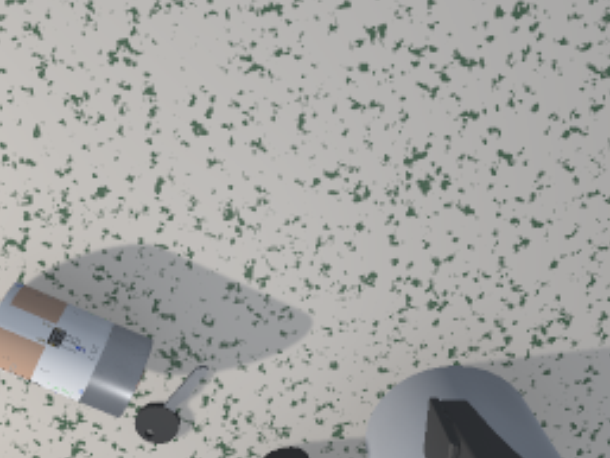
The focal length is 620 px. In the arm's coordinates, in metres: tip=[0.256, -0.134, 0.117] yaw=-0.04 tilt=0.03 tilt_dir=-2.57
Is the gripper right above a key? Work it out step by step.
Key: at (167, 411)
Where the gripper would land: (220, 223)
Error right in the image ≈ -0.024 m
Error up in the image ≈ -0.089 m
Image right, in the arm's axes = (cos(yaw), sin(yaw)) = (cos(-0.04), sin(-0.04)) = (0.999, -0.040)
Image up, in the arm's axes = (-sin(yaw), cos(yaw)) = (0.040, 0.999)
Move = error right × image right + error up × image up = -0.024 × (0.999, -0.040) + (-0.089) × (0.040, 0.999) = (-0.028, -0.088) m
Target = tip + move = (0.256, -0.134) + (-0.028, -0.088) = (0.228, -0.222) m
Length of the move = √((-0.028)² + (-0.088)²) = 0.092 m
Lined up (within 0.02 m)? 0.092 ≥ 0.02, so no
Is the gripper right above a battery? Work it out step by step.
Battery: at (65, 350)
Where the gripper would land: (220, 223)
Error right in the image ≈ -0.057 m
Error up in the image ≈ -0.040 m
Image right, in the arm's axes = (cos(yaw), sin(yaw)) = (cos(-0.04), sin(-0.04)) = (0.999, -0.040)
Image up, in the arm's axes = (-sin(yaw), cos(yaw)) = (0.040, 0.999)
Move = error right × image right + error up × image up = -0.057 × (0.999, -0.040) + (-0.040) × (0.040, 0.999) = (-0.059, -0.038) m
Target = tip + move = (0.256, -0.134) + (-0.059, -0.038) = (0.197, -0.172) m
Length of the move = √((-0.059)² + (-0.038)²) = 0.070 m
Lined up (within 0.02 m)? 0.070 ≥ 0.02, so no
